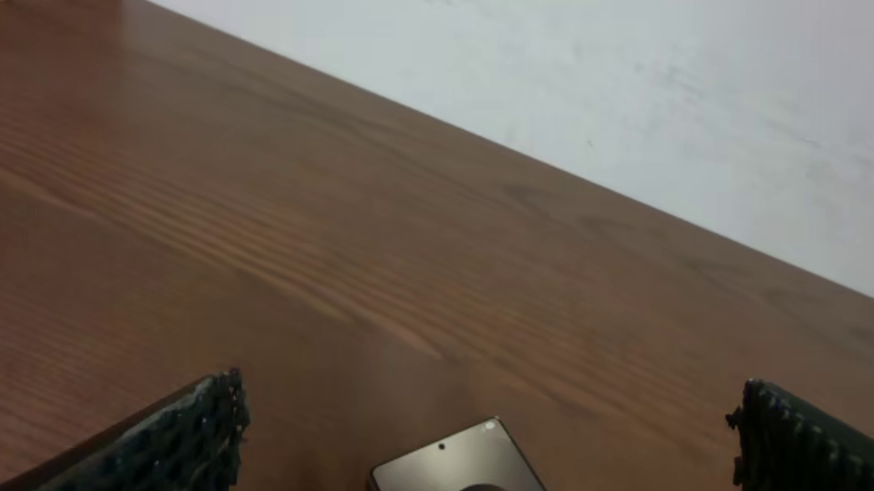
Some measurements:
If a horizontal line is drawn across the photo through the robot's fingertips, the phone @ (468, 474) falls below it.
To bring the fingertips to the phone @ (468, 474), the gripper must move 16 mm left, 148 mm down and 103 mm forward.
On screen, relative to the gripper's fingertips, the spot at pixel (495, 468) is lower.
